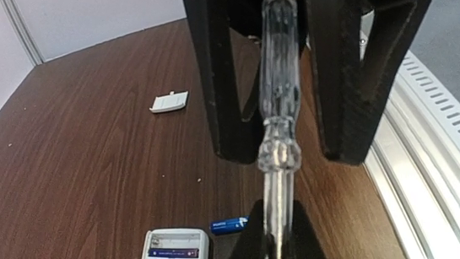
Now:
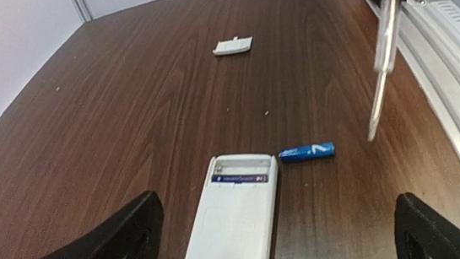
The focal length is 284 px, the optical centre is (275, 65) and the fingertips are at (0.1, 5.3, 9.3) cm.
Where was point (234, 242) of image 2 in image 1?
out of view
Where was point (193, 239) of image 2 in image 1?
out of view
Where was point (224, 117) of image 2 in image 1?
[160, 184]
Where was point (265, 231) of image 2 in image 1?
out of view
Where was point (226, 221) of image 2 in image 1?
out of view
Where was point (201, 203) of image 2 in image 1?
out of view
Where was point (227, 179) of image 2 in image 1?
[162, 253]
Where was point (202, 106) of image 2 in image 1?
[140, 171]
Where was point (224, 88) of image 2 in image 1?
[160, 150]
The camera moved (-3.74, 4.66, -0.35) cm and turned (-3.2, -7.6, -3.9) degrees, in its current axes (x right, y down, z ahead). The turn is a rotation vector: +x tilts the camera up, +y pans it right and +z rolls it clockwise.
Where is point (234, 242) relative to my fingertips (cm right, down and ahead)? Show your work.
In image 1: out of view, so can't triangulate
Estimated depth: about 15.5 cm
Right of the camera: about -2.5 cm
Down from the camera: about 11.2 cm
Offset = (right, down, depth) - fingertips = (-2.5, 11.2, 15.5) - (0.1, 5.3, 9.3) = (-2.6, 5.9, 6.2) cm
Would closing now pinch that exact spot? no
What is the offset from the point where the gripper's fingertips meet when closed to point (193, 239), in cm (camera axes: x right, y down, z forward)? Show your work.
In image 1: out of view, so can't triangulate
Estimated depth: about 15.9 cm
Right of the camera: about -5.4 cm
Down from the camera: about 11.5 cm
Offset = (right, down, depth) - fingertips = (-5.4, 11.5, 15.9) - (0.1, 5.3, 9.3) = (-5.5, 6.2, 6.6) cm
Would closing now pinch that exact spot? no
